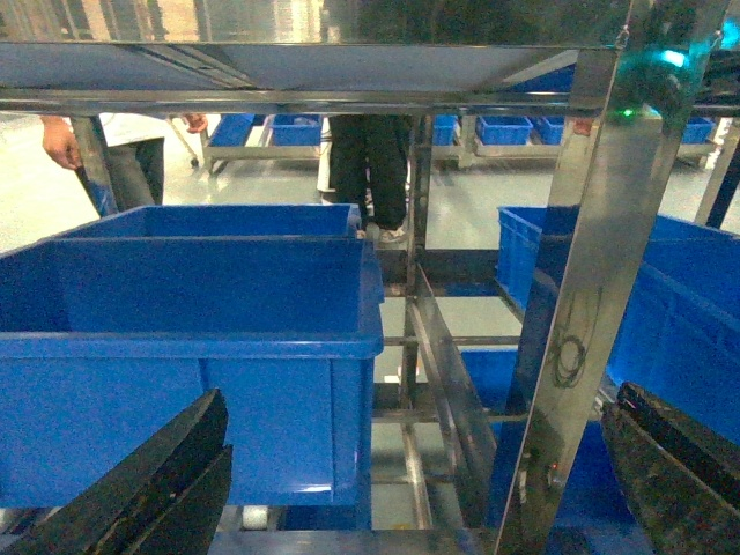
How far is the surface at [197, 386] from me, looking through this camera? 364 mm
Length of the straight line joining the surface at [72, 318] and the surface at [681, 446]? 770 mm
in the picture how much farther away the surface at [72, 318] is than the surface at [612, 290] 437 mm
